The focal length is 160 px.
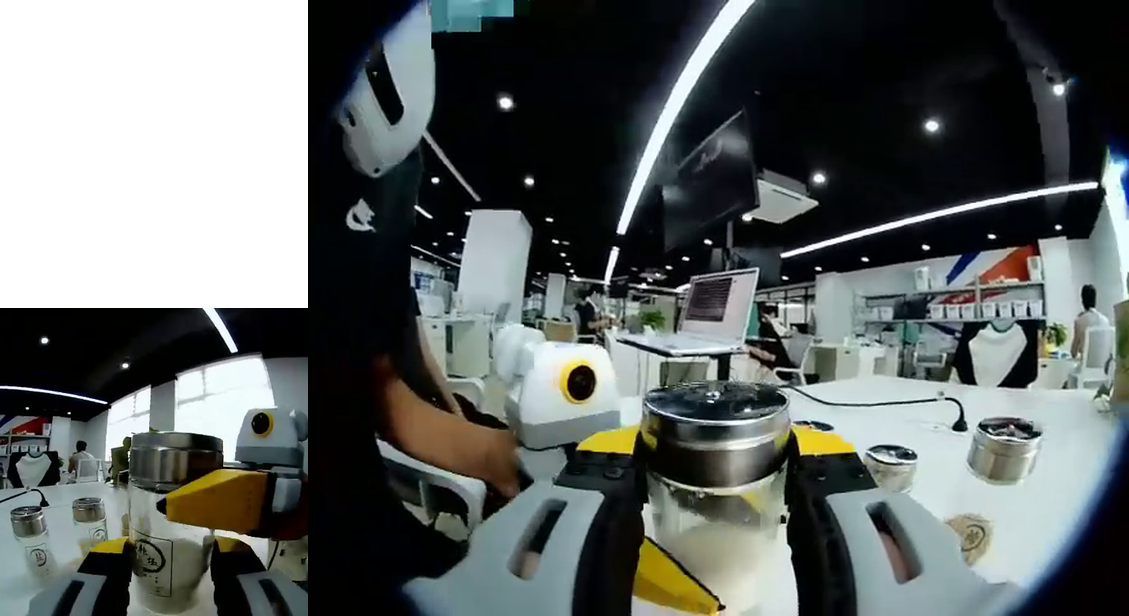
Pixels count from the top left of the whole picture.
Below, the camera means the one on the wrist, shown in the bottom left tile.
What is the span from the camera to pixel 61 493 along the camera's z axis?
0.680 m

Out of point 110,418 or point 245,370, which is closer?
point 245,370

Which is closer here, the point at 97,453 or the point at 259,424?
the point at 259,424

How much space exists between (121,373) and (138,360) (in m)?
0.628

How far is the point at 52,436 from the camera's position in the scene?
13.782ft

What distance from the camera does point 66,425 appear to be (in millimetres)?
4613

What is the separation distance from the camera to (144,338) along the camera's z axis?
6.672 ft

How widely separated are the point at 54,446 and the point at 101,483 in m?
4.232

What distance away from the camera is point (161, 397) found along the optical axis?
2991mm

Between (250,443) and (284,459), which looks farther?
(250,443)

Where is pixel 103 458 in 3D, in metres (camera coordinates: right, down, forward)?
(-1.451, -0.094, 4.318)

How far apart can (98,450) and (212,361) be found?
377.3cm

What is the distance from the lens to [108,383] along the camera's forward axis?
3.495 metres

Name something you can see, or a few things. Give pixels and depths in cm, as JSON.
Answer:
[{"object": "square label", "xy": [151, 560], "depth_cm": 7.7}, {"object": "seasoning bottle", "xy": [168, 537], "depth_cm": 7.5}]

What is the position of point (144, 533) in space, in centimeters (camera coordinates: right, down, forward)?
(-0.6, 3.9, 8.0)

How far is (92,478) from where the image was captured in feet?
8.310

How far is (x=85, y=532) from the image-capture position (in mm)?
165

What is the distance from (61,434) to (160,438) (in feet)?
17.763
